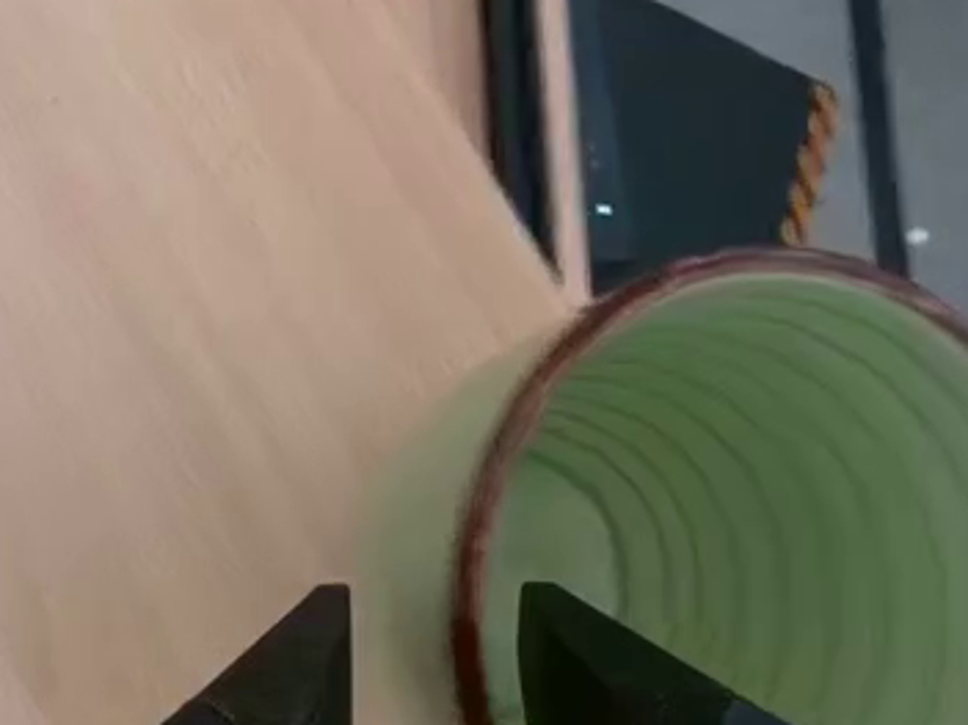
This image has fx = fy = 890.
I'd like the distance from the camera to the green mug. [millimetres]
I'd estimate 139 mm.
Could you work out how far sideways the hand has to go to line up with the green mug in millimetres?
My estimate is 70 mm to the right.
